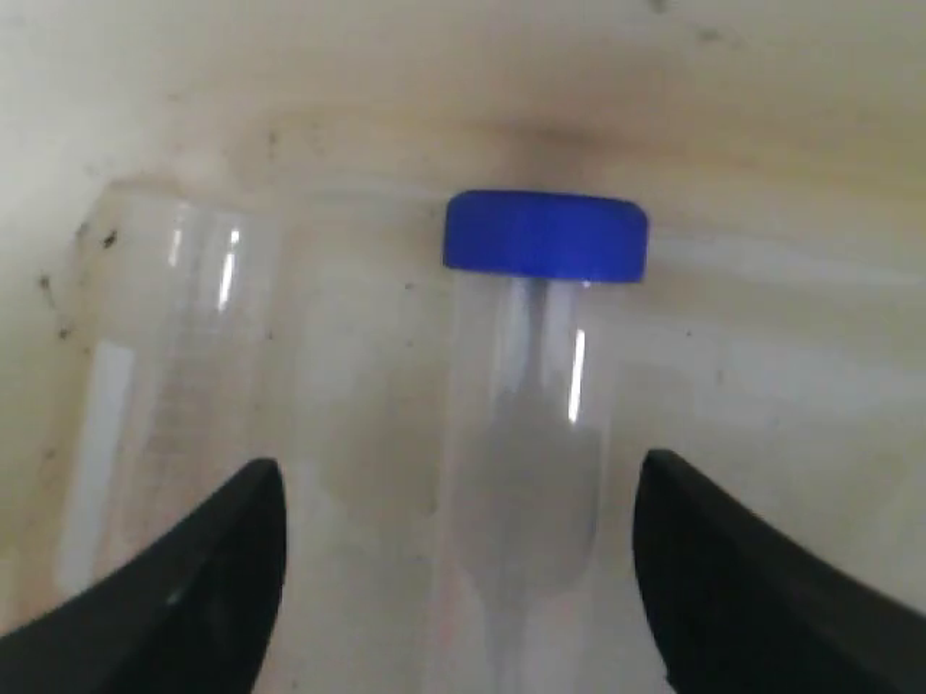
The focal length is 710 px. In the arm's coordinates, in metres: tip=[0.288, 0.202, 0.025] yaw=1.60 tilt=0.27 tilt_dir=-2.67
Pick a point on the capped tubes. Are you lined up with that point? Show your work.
Capped tubes: at (528, 435)
Spot straight below the gripper: (470, 462)
Offset right in the image ≈ 0.011 m
Offset up in the image ≈ 0.006 m
Image right, in the arm's axes = (cos(yaw), sin(yaw)) = (cos(1.60), sin(1.60)) = (-0.029, 1.000)
Image up, in the arm's axes = (-sin(yaw), cos(yaw)) = (-1.000, -0.029)
Move = offset right · image right + offset up · image up = 0.011 · (-0.029, 1.000) + 0.006 · (-1.000, -0.029) = (-0.006, 0.011) m
Target = tip + move = (0.288, 0.202) + (-0.006, 0.011) = (0.282, 0.213) m
Length of the move = √((-0.006)² + 0.011²) = 0.013 m
Lined up (within 0.02 m)? 0.013 < 0.02, so yes
